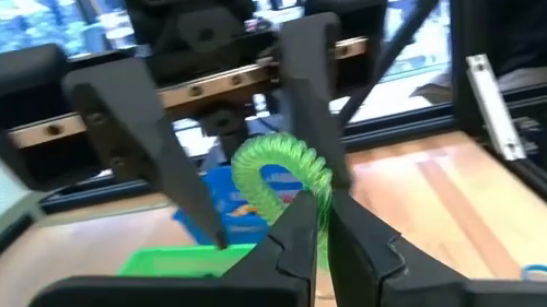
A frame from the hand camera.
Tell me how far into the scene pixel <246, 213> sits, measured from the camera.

~453 mm

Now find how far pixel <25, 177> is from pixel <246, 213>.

~313 mm

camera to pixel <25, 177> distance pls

~156 mm

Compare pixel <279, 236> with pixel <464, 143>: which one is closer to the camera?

pixel <279, 236>

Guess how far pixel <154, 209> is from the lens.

~550 mm

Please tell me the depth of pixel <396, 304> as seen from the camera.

~52 mm

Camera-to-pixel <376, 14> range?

~180 mm

